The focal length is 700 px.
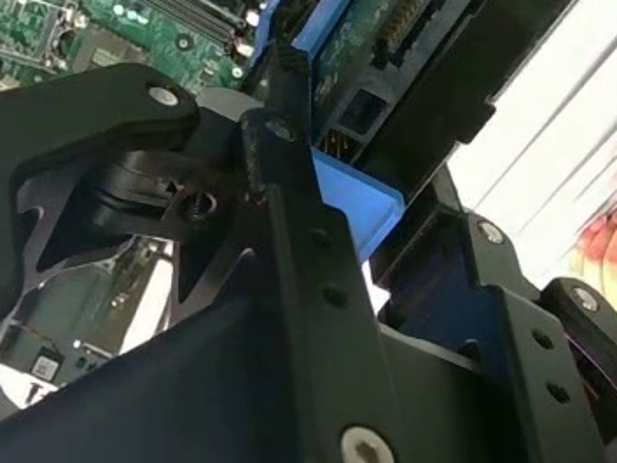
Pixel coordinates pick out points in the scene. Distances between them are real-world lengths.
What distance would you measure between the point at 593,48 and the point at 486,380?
0.397m

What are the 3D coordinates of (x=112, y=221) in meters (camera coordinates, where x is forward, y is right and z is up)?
(0.111, -0.031, 0.002)

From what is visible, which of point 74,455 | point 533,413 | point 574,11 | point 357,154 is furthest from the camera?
point 574,11

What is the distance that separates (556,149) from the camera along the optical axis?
47.8 centimetres

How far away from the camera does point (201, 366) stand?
0.077 m

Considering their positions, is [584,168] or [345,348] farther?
[584,168]

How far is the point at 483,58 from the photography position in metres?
0.118

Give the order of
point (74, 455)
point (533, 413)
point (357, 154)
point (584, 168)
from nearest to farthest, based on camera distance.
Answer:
point (74, 455), point (533, 413), point (357, 154), point (584, 168)

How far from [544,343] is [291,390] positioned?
4.4 cm

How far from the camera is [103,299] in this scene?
1.559ft

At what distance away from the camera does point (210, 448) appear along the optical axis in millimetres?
70

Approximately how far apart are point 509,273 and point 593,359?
0.73 inches

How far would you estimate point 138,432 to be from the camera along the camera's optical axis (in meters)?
0.068

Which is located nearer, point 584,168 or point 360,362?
point 360,362

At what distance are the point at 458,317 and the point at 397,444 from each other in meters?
0.046

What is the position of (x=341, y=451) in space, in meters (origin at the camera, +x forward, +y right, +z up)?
(0.067, 0.003, -0.020)

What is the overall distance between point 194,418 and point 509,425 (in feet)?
0.123

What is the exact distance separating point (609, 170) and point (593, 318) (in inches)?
16.00

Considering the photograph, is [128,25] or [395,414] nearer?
[395,414]

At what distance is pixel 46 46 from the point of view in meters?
0.437

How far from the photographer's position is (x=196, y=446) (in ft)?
0.228

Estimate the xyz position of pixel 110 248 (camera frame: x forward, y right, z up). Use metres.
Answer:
(0.116, -0.033, -0.003)

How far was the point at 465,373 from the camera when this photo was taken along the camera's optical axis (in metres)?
0.095
